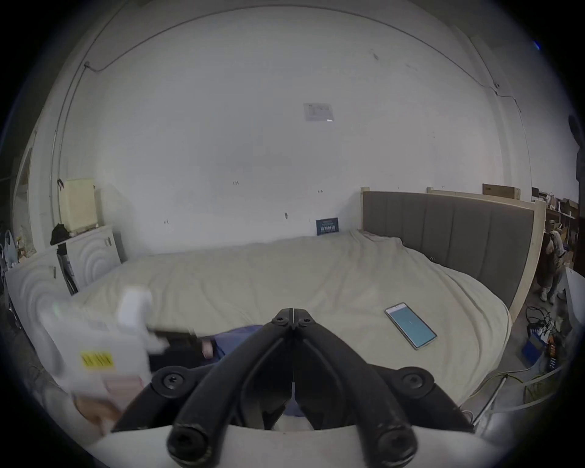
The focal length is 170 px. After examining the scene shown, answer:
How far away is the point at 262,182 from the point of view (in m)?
1.19

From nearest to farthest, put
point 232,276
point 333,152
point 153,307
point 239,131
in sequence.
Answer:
point 153,307, point 232,276, point 239,131, point 333,152

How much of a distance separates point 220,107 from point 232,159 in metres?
0.45

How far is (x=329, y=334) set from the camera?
0.252 ft

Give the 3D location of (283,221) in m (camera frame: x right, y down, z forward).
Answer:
(-0.065, -0.097, 1.268)

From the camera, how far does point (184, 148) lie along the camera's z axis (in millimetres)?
1055

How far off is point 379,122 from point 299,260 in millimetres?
1340

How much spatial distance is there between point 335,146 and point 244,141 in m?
0.68

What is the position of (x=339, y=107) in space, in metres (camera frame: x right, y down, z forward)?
(0.377, -1.016, 1.110)

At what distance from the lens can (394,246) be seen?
75.6 centimetres

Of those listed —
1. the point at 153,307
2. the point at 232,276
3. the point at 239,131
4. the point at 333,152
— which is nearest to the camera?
the point at 153,307

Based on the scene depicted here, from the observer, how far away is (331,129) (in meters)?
1.15

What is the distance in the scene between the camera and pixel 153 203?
1.11 meters

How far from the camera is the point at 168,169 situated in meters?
1.07

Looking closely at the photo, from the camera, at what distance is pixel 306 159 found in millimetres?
1190

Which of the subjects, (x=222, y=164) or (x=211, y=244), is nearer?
(x=222, y=164)

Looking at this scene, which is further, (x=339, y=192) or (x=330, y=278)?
(x=339, y=192)

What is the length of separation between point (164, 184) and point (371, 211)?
5.114 feet

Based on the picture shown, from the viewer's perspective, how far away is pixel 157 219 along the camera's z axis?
114.4 centimetres

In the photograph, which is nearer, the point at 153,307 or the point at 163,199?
the point at 153,307

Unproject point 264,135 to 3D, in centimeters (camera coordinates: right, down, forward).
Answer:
(-20.3, -71.6, 111.6)

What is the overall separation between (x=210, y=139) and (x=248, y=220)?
0.69 metres

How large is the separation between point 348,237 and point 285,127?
90.4 centimetres
